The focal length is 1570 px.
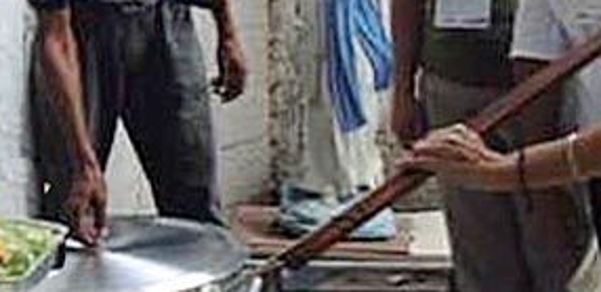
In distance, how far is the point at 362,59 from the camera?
3.71m

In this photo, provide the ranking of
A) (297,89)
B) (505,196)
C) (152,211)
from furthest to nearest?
(297,89) → (152,211) → (505,196)

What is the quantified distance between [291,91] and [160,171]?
1612 mm

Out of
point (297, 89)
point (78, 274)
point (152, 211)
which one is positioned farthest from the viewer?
point (297, 89)

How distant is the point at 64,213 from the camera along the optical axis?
2747 millimetres

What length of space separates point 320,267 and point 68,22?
2.95ft

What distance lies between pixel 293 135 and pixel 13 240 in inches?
112

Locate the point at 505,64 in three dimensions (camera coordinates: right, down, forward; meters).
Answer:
(0.33, -0.13, 2.61)

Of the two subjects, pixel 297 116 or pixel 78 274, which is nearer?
pixel 78 274

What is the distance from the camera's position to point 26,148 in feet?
9.67

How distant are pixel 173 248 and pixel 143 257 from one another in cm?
5

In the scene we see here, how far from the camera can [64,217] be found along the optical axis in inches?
107

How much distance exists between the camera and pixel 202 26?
3840 mm

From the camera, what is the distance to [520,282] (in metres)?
2.68

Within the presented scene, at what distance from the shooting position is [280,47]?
4609 millimetres

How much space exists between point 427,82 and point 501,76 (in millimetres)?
144

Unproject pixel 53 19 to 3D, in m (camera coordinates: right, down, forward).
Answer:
(-0.43, -0.22, 2.73)

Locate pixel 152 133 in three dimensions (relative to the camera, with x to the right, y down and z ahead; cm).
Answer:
(-28, -2, 296)

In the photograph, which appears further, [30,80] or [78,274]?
[30,80]

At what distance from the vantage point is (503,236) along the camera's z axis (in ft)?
8.79

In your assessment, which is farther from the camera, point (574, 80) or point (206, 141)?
point (206, 141)

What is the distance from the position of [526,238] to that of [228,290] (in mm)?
674

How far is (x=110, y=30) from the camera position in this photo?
2813 mm
